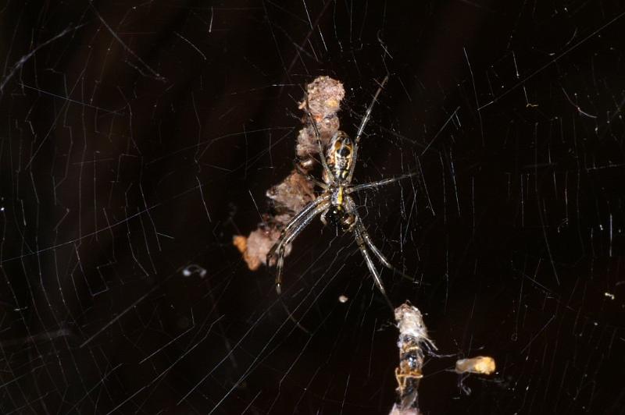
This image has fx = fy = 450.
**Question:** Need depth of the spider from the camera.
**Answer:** around 3.1 centimeters

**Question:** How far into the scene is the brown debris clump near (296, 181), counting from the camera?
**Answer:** around 3.2 centimeters

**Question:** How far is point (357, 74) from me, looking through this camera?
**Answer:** around 2.7 centimeters

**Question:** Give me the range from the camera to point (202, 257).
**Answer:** around 3.4 centimeters

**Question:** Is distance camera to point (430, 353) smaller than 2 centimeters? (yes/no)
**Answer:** no

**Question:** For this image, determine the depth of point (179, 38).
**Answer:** around 2.7 centimeters

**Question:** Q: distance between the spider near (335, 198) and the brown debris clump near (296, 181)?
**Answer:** around 0.3 centimeters

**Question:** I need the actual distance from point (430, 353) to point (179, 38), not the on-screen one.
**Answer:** around 2.6 centimeters

